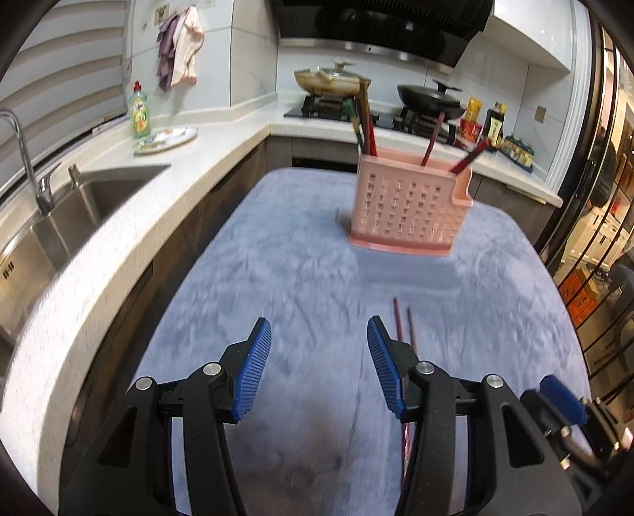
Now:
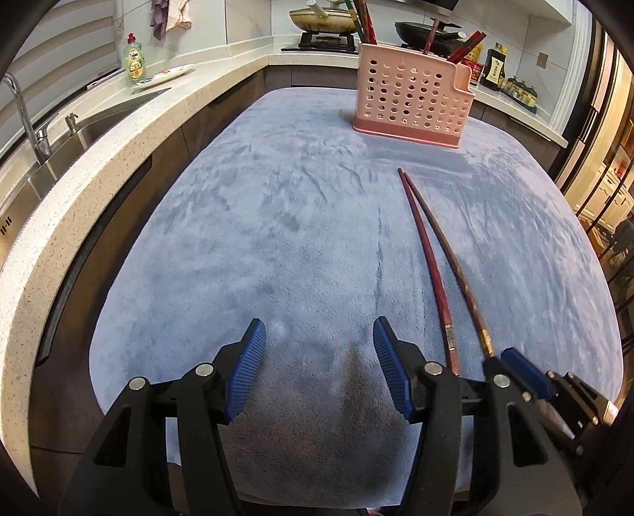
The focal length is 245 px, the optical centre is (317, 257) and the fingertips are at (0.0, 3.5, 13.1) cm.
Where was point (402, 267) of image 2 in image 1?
[375, 409]
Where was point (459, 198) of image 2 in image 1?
[440, 326]
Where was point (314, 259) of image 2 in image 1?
[302, 404]
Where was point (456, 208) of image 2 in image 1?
[436, 339]
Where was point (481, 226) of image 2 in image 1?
[457, 354]
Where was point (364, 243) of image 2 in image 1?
[346, 387]
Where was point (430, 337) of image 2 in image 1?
[390, 463]
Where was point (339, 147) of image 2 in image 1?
[332, 269]
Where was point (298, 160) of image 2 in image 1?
[292, 288]
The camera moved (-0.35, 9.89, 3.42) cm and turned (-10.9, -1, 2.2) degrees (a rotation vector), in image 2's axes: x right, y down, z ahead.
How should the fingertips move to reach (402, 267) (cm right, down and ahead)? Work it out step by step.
In image 1: (375, 409)
Lens distortion: too large to triangulate
Depth by eye ≈ 19.4 cm
Right of the camera ≈ 7.0 cm
Down from the camera ≈ 0.8 cm
Offset = (right, down, depth) - fingertips = (7.0, 0.8, 19.4) - (0.0, 3.5, 13.1) = (7.0, -2.7, 6.3) cm
Is that point where the fingertips would close? no
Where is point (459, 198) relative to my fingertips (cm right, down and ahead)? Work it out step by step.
In image 1: (440, 326)
Lens distortion: too large to triangulate
Depth by eye ≈ 25.2 cm
Right of the camera ≈ 17.0 cm
Down from the camera ≈ -7.1 cm
Offset = (right, down, depth) - fingertips = (17.0, -7.1, 25.2) - (0.0, 3.5, 13.1) = (17.0, -10.6, 12.1) cm
Is that point where the fingertips would close? no
